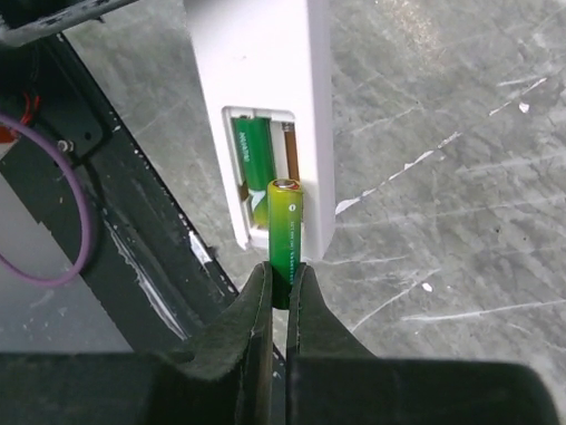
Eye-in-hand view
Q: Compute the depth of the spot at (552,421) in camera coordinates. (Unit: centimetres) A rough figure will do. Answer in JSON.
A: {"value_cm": 3}
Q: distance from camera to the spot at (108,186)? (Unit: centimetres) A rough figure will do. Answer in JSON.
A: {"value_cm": 38}
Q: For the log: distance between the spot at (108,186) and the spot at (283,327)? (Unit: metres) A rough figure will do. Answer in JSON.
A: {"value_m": 0.33}
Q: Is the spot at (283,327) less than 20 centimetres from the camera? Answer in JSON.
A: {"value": true}
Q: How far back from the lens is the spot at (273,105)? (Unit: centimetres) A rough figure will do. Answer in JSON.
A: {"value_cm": 13}
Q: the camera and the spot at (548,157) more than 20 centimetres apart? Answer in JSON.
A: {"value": true}
